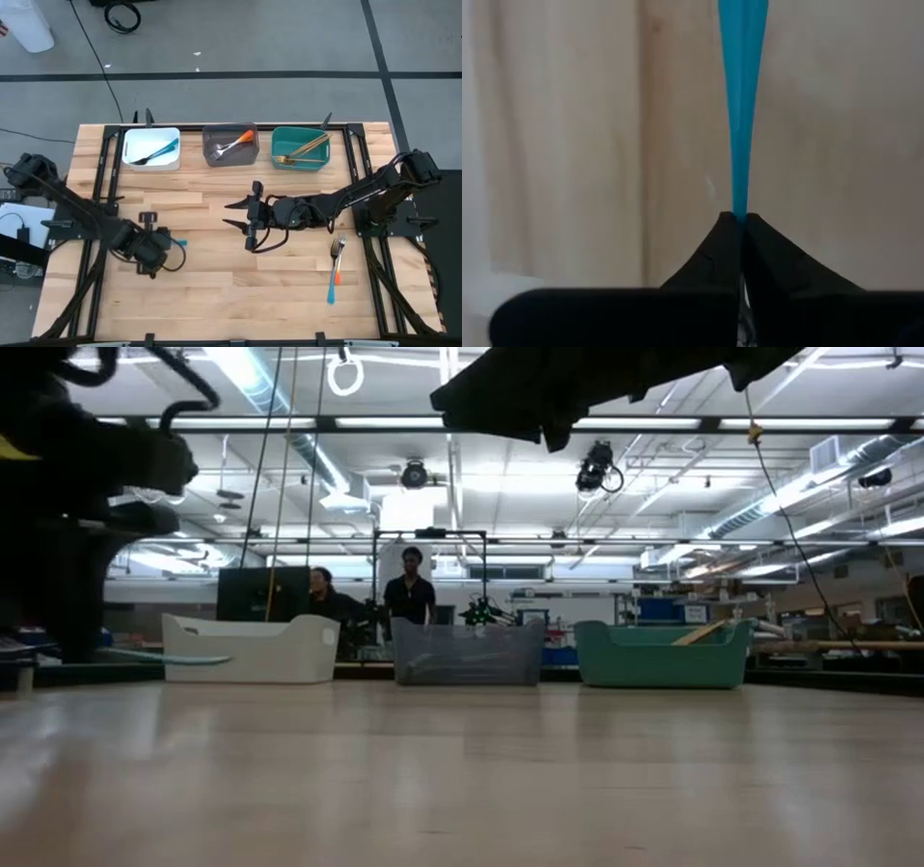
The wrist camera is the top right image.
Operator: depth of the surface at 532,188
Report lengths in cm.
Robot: 17.0 cm.
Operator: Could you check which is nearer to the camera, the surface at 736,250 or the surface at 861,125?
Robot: The surface at 736,250.
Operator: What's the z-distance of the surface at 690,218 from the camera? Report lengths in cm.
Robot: 15.0 cm.
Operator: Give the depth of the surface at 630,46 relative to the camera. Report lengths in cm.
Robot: 14.7 cm.
